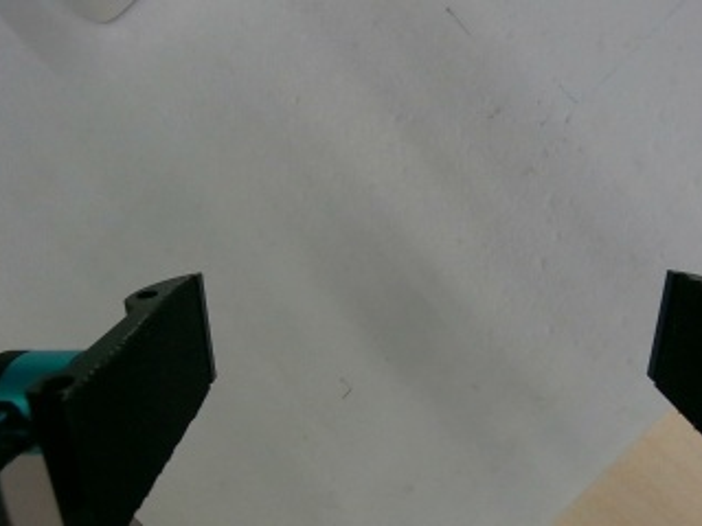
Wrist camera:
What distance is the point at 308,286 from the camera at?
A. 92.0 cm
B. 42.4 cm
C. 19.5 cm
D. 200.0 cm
C
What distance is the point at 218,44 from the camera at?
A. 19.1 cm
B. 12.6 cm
A
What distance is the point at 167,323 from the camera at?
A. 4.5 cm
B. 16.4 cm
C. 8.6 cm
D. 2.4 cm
C
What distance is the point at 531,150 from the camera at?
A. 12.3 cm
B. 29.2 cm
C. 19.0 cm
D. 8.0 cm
C
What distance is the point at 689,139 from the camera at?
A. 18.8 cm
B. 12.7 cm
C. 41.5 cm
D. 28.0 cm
A
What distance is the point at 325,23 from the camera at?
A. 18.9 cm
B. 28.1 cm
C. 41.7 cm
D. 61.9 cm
A
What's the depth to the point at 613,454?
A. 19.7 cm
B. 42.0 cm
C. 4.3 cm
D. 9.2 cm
A
